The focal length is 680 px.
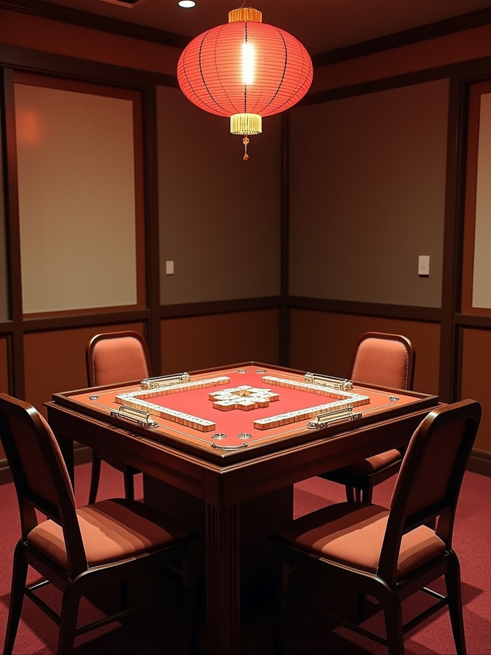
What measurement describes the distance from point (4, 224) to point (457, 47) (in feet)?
8.72

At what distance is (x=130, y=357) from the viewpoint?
3209 mm

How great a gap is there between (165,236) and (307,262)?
1.07m

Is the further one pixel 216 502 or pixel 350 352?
pixel 350 352

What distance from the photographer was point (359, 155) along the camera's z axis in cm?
439

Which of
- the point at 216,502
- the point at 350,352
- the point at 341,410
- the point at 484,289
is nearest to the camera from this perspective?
the point at 216,502

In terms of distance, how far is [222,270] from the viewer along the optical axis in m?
4.63

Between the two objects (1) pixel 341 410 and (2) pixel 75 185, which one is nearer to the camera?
(1) pixel 341 410

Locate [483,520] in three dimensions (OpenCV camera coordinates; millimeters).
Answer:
(1119, 911, 3209)

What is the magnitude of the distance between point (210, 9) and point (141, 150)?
924 millimetres

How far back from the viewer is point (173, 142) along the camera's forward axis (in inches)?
168

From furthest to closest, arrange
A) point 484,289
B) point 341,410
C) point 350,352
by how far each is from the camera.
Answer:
point 350,352, point 484,289, point 341,410

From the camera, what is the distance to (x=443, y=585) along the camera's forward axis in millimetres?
2617

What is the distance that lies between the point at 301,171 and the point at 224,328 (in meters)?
1.22

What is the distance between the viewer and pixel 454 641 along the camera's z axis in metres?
2.12

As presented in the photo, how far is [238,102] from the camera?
2301 millimetres

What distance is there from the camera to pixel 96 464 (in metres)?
3.12

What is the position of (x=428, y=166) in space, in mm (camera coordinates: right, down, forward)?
(1078, -946, 4008)

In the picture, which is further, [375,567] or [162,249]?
[162,249]

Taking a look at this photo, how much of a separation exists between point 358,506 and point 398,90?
110 inches

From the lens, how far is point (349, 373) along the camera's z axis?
10.5 feet

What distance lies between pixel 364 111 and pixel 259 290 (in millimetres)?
1386

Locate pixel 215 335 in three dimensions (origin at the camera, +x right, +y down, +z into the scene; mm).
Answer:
(-206, 54, 4617)
